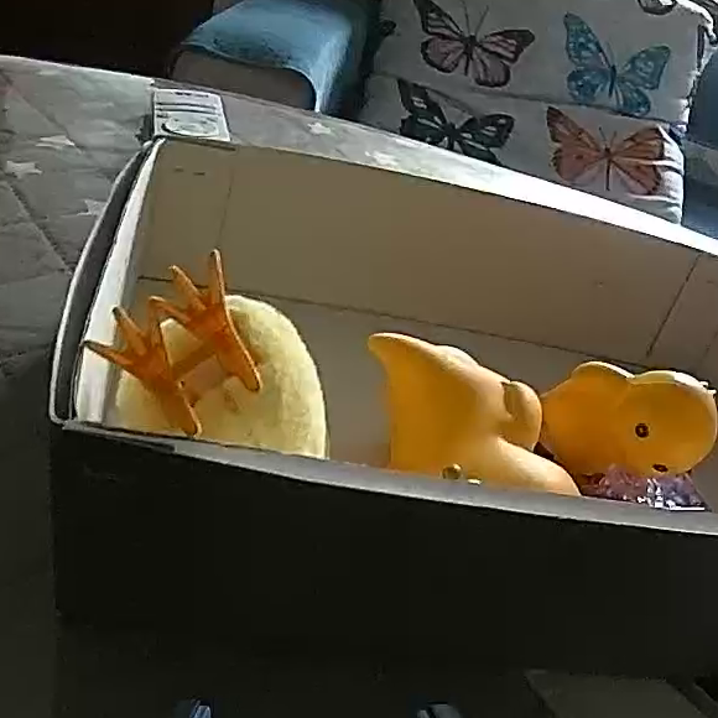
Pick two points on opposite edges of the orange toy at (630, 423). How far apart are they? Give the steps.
Actual size ≈ 3.1 cm
Edges: (630, 373), (630, 471)
Apparent size = 471 - 373 = 98 px
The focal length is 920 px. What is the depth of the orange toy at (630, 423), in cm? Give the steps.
Distance from the camera = focal length · actual size / apparent size = 920 · 3.1 / 98 = 29.1 cm
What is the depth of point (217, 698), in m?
0.24
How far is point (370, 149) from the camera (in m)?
0.57
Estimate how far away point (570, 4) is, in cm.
140.0
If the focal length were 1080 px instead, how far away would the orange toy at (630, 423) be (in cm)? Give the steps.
Distance from the camera = focal length · actual size / apparent size = 1080 · 3.1 / 98 = 34.2 cm
